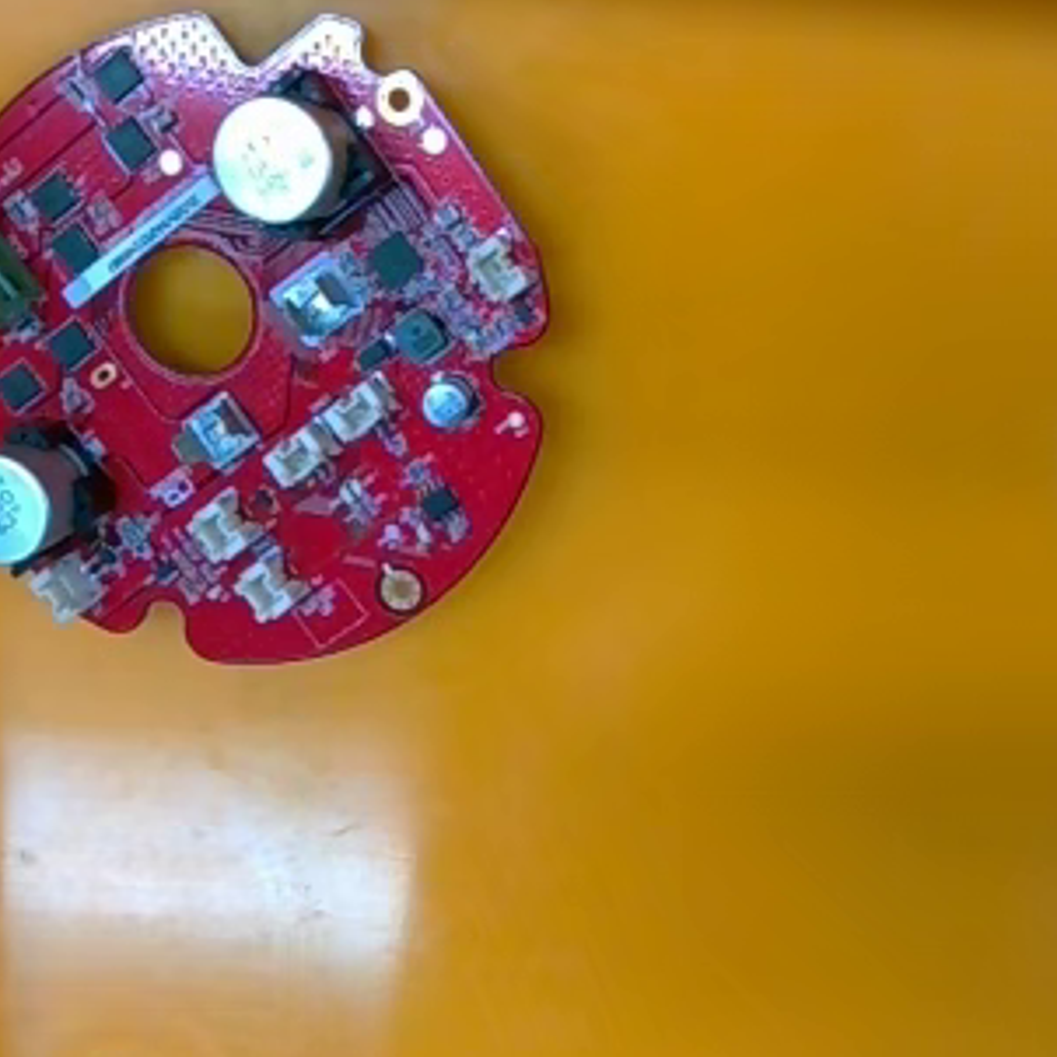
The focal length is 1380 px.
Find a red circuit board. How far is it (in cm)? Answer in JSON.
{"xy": [369, 537], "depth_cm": 20.4}
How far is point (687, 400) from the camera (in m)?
0.211
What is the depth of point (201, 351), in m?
0.200
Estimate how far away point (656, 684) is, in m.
0.230
